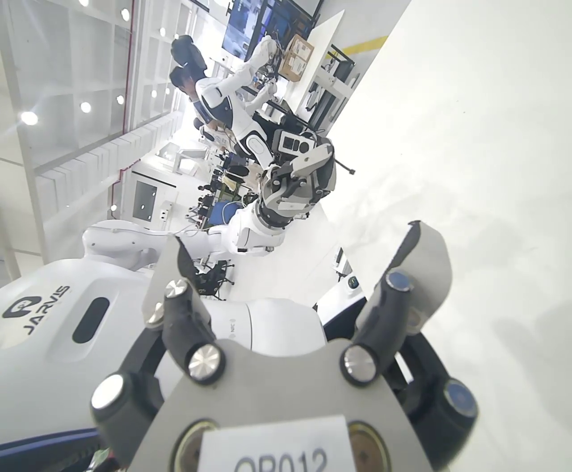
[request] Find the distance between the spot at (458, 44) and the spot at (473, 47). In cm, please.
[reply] 3.3 centimetres.
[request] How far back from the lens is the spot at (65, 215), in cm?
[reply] 352.2 centimetres.
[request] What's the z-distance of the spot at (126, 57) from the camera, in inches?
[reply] 151.6 inches.
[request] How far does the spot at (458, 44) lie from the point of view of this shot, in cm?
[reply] 30.6 centimetres.
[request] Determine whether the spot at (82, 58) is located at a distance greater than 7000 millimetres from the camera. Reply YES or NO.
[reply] NO.
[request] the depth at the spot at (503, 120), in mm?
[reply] 227 millimetres.
